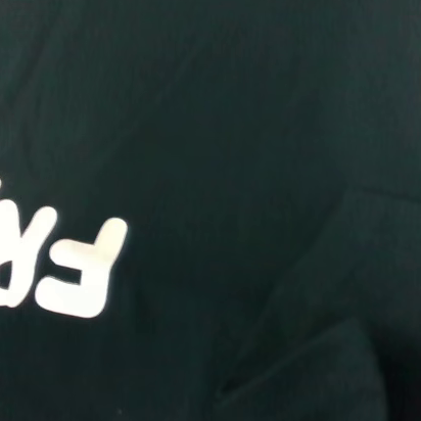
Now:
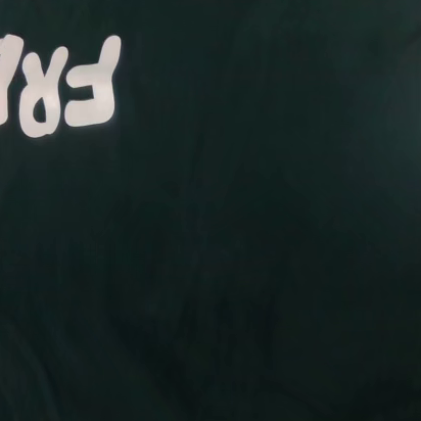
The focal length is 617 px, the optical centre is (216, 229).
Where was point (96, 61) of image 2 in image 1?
[91, 243]
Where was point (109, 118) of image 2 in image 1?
[95, 315]
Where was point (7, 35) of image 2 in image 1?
out of view
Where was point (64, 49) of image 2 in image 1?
[52, 211]
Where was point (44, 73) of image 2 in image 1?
[21, 233]
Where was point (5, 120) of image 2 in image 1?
out of view
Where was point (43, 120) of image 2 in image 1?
[5, 287]
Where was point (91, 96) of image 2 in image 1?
[77, 282]
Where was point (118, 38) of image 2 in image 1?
[123, 223]
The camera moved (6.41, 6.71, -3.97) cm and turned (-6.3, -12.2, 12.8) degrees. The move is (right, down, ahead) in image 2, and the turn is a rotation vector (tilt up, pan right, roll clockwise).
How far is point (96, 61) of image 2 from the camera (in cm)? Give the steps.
Same point in image 1: (91, 243)
Lens distortion: small
Corrected for the turn = (91, 243) rotated by (6.3, 12.2, -12.8) degrees = (222, 188)
Disparity in y = 188 − 61 = 127 px
Pixels from centre = 188 − 229 = -41 px
Depth = (focal length × move down − pixels from centre × move ahead) / disparity = (617 × 6.71 − (-41) × (-3.97)) / 127 = (4140.07 − 162.77) / 127 = 3977.3 / 127 = 31.3 cm
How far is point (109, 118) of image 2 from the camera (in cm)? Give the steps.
Same point in image 1: (95, 315)
Lens distortion: small
Corrected for the turn = (95, 315) rotated by (6.3, 12.2, -12.8) degrees = (241, 256)
Disparity in y = 256 − 118 = 138 px
Pixels from centre = 256 − 229 = 27 px
Depth = (focal length × move down − pixels from centre × move ahead) / disparity = (617 × 6.71 − 27 × (-3.97)) / 138 = (4140.07 − (-107.19)) / 138 = 4247.26 / 138 = 30.8 cm
